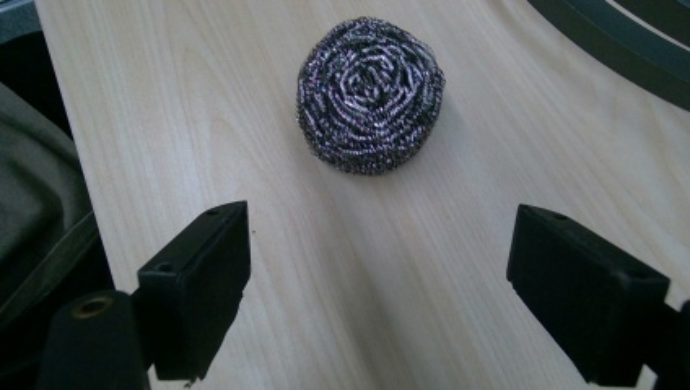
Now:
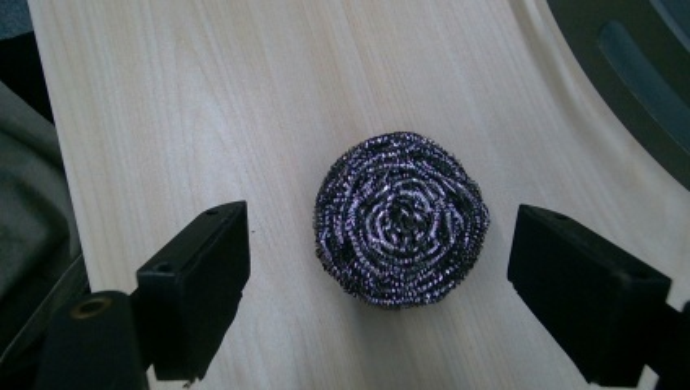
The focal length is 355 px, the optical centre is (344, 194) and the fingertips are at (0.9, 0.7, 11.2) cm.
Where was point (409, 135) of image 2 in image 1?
[371, 19]
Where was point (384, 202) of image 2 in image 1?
[354, 66]
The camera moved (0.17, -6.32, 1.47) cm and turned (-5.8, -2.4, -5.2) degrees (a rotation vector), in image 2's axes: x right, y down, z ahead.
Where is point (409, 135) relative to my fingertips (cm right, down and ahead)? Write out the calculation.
In image 1: (371, 19)
Lens distortion: small
Without the rotation = (371, 19) rotated by (5.8, 2.4, 5.2) degrees = (406, -25)
Shift in y = -25 - 135 = -160 px
Pixels from centre = -25 - 194 = -219 px
Depth = (focal length * move down - pixels from centre * move ahead) / shift = (355 * (-6.32) - (-219) * 1.47) / (-160) = (-2243.6 - (-321.93)) / (-160) = -1921.67 / (-160) = 12.0 cm
Right of the camera = (x - centre x) * depth / focal length = (409 - 344) * 12.0 / 355 = 2.2 cm
Down from the camera = (y - centre y) * depth / focal length = (135 - 194) * 12.0 / 355 = -2.0 cm
From the fingertips = (right, down, depth) - fingertips = (2.2, -2.0, 12.0) - (0.9, 0.7, 11.2) = (1.3, -2.7, 0.8) cm
If I closed now, would that point be between the fingertips? no
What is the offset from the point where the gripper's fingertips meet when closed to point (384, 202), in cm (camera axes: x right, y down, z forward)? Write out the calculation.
In image 1: (354, 66)
Lens distortion: small
Without the rotation = (354, 66) rotated by (5.8, 2.4, 5.2) degrees = (383, 26)
Shift in y = 26 - 202 = -176 px
Pixels from centre = 26 - 194 = -168 px
Depth = (focal length * move down - pixels from centre * move ahead) / shift = (355 * (-6.32) - (-168) * 1.47) / (-176) = (-2243.6 - (-246.96)) / (-176) = -1996.64 / (-176) = 11.3 cm
Right of the camera = (x - centre x) * depth / focal length = (384 - 344) * 11.3 / 355 = 1.3 cm
Down from the camera = (y - centre y) * depth / focal length = (202 - 194) * 11.3 / 355 = 0.3 cm
From the fingertips = (right, down, depth) - fingertips = (1.3, 0.3, 11.3) - (0.9, 0.7, 11.2) = (0.4, -0.4, 0.1) cm
If I closed now, would that point be between the fingertips? yes
